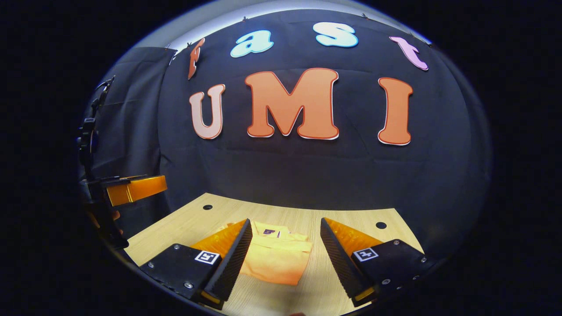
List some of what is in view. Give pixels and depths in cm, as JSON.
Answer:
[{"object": "table", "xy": [342, 219], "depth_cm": 52.0}]

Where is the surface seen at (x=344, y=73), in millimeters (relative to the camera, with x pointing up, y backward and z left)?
(371, -384, -236)

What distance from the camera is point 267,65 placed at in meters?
0.453

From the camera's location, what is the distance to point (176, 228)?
15.70 inches

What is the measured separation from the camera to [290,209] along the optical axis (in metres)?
0.642

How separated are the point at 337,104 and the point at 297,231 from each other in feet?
1.813

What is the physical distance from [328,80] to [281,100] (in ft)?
0.661

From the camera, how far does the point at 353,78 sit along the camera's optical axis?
38.1 cm

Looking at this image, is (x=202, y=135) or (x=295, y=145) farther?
(x=202, y=135)

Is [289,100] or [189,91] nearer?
[289,100]

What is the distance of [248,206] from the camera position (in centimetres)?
66.8

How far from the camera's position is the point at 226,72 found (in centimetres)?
50.3

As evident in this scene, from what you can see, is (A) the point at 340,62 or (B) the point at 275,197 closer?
(A) the point at 340,62

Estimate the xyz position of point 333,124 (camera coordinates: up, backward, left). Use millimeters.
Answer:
(154, -467, -188)

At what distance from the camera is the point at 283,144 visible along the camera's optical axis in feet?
1.811

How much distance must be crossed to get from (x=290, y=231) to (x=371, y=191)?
39.2 centimetres

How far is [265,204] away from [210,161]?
39.3 cm

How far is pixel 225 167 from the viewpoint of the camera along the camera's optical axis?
682 millimetres
